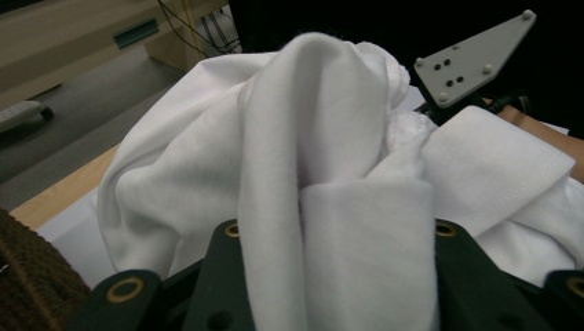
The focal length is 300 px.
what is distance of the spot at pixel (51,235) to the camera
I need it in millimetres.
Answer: Around 363 mm.
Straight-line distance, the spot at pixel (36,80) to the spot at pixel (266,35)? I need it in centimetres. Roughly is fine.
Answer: Around 93 cm.
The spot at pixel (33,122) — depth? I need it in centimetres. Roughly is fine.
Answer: Around 154 cm.
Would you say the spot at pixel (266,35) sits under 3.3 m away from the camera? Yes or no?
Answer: Yes.
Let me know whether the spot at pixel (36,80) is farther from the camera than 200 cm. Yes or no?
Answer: No.
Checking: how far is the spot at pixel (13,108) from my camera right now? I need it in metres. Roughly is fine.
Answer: Around 1.45 m.
